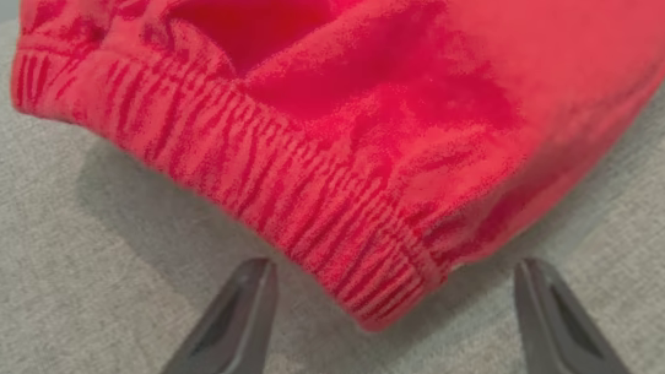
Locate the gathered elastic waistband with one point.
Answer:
column 222, row 153
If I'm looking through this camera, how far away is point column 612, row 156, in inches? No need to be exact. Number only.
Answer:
6
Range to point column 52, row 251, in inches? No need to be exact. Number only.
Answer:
6
